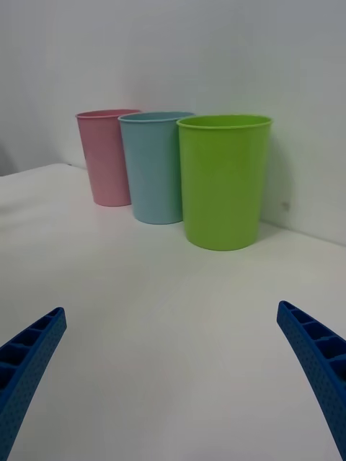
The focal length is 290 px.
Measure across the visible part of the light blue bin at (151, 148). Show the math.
True size ≈ 26.4 cm
Edge pixels: (156, 112), (156, 223)
Size in pixels = 223 - 112 = 111 px
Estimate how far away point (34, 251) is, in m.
0.561
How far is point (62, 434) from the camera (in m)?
0.263
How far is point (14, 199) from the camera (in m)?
0.830
